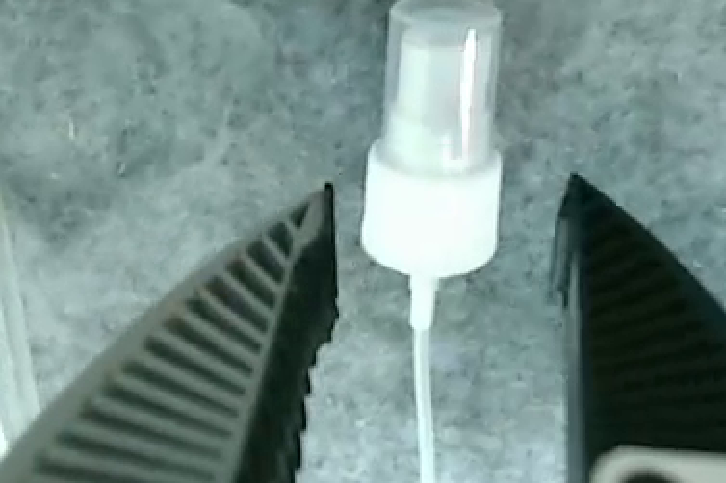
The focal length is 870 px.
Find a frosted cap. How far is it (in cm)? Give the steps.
Position in the image: (441, 35)
Opposite edges: (385, 81), (493, 87)
Apparent size = sqrt((493 - 385)^2 + (87 - 81)^2) = 108 px
Actual size: about 1.7 cm
Distance = focal length * actual size / apparent size = 870 * 1.7 / 108 = 13.7 cm
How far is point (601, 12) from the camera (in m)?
0.140
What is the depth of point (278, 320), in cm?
10.5
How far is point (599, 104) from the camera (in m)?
0.147
